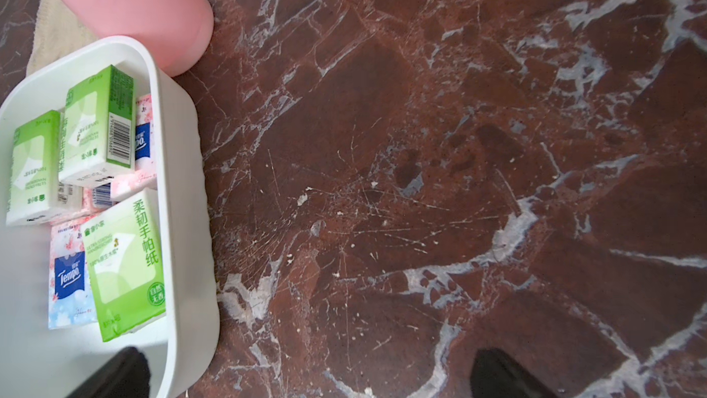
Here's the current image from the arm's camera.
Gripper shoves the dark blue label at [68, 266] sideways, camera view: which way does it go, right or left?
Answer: Left.
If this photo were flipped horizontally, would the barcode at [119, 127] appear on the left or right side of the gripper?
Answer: Right.
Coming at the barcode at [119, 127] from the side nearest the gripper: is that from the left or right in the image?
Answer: Right.
